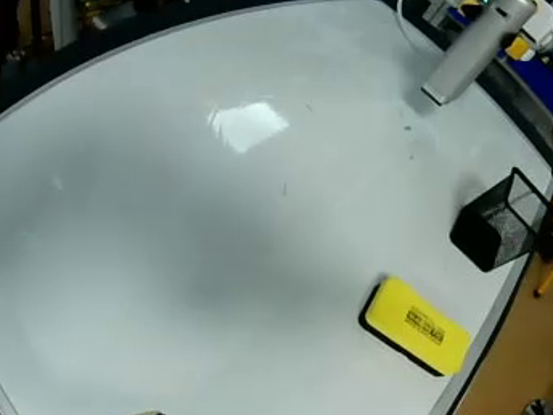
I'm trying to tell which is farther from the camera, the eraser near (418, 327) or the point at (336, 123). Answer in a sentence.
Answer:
Of the pair the eraser near (418, 327) and the point at (336, 123), the one farther out is the point at (336, 123).
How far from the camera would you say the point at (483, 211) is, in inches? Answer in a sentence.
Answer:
The distance from the camera to the point at (483, 211) is 13.5 in.
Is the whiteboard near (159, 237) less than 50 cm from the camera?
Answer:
Yes
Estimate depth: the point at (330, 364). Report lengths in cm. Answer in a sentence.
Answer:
The point at (330, 364) lies at roughly 26.2 cm from the camera.
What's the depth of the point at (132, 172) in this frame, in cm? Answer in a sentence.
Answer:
From the lens, the point at (132, 172) is about 31.2 cm away.
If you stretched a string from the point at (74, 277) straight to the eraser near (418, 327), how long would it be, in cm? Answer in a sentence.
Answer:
The distance of the point at (74, 277) from the eraser near (418, 327) is about 30.9 cm.
